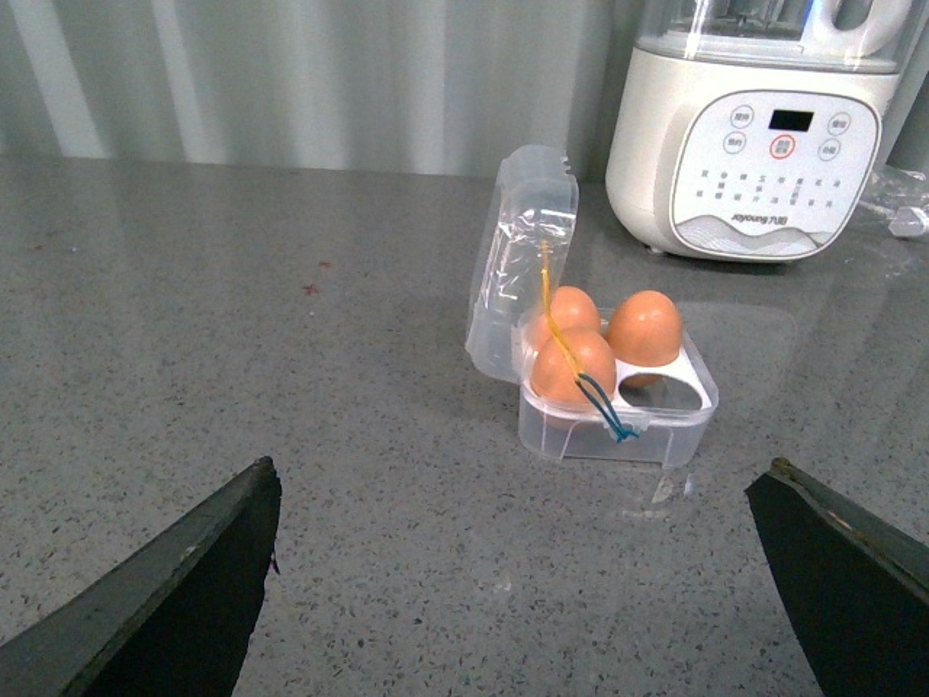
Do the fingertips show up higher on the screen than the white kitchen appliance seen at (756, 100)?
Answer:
No.
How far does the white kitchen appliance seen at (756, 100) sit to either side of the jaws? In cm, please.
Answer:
20.9 centimeters right to line up with the white kitchen appliance seen at (756, 100).
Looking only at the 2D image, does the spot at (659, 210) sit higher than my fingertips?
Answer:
Yes.
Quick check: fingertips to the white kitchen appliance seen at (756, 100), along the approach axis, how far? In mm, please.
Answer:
386 millimeters more.
